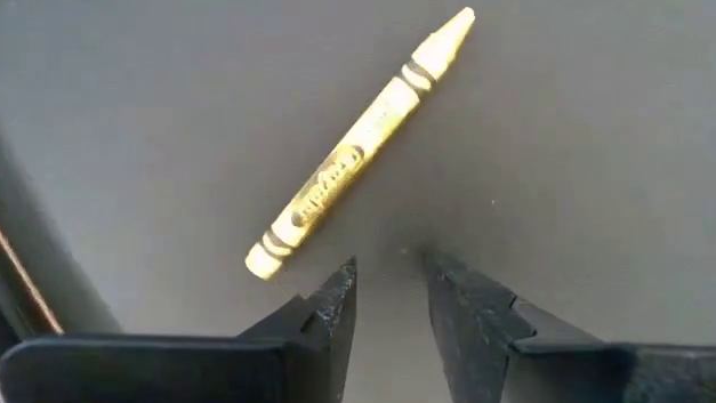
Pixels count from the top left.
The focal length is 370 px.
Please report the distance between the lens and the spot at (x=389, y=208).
Approximately 10.5 centimeters.
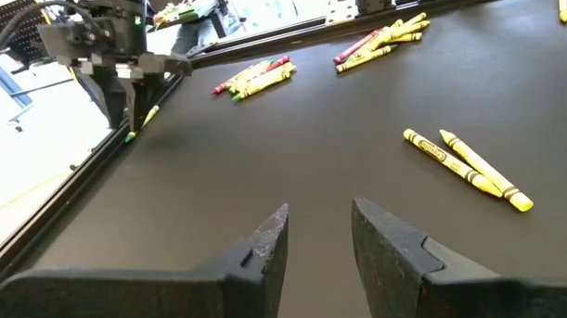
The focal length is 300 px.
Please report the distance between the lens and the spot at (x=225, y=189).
Approximately 28.3 centimeters.
